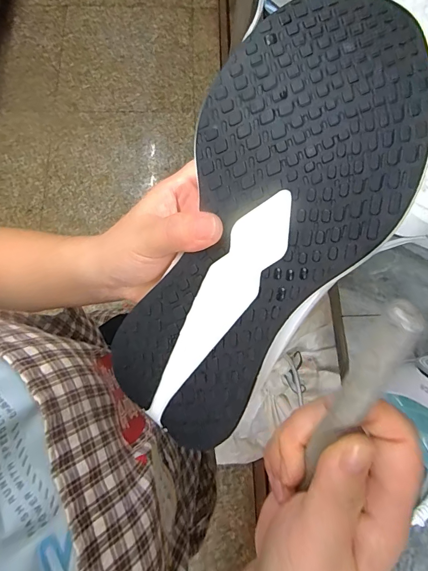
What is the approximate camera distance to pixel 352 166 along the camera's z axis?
16.9 cm

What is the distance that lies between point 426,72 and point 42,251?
0.272 metres

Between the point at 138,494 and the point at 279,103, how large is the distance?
0.254 m

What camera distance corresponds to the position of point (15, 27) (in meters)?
1.566

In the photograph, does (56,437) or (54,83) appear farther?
(54,83)

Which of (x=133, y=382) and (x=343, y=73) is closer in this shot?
(x=343, y=73)

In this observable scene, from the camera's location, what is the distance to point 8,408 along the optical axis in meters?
0.207

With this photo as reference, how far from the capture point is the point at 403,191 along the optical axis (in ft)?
0.539

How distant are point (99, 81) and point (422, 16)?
1490 mm

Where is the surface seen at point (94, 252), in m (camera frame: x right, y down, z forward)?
(-0.081, -0.024, 0.246)

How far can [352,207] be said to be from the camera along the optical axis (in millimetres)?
171

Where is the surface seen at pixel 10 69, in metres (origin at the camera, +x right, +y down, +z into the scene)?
(-0.930, -0.991, 1.514)

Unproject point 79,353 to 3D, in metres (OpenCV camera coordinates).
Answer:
(-0.099, 0.047, 0.277)

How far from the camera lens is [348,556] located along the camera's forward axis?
0.559 ft

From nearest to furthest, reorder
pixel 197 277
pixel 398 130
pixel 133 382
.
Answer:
pixel 398 130 → pixel 197 277 → pixel 133 382

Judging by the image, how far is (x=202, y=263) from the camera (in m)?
0.204

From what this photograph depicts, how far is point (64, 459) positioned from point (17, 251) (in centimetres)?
16.8

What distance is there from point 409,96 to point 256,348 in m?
0.144

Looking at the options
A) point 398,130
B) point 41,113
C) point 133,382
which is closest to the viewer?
point 398,130

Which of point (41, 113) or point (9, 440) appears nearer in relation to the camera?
point (9, 440)

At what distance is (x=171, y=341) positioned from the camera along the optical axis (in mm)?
221

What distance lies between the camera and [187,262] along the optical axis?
0.206 meters

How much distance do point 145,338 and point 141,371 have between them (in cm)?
2.3
